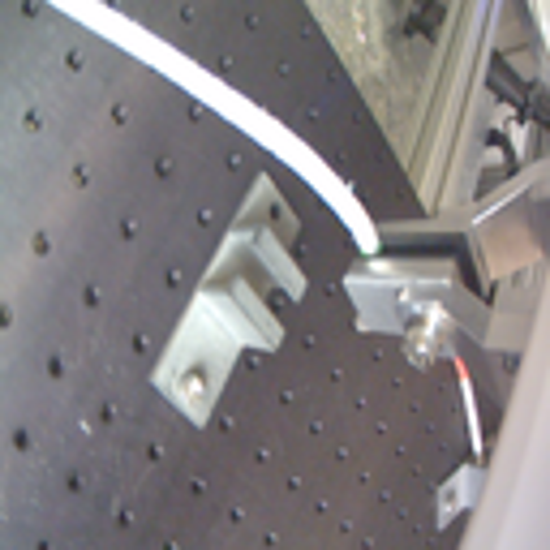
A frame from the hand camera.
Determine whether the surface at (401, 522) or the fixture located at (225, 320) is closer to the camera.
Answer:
The fixture located at (225, 320)
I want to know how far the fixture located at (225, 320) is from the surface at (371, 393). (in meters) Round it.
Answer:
Around 0.11m
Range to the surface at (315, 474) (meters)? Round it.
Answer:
Around 0.24m
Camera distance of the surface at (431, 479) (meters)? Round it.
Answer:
Around 0.31m
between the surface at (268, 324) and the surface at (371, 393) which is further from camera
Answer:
The surface at (371, 393)
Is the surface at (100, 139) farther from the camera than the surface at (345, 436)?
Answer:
No
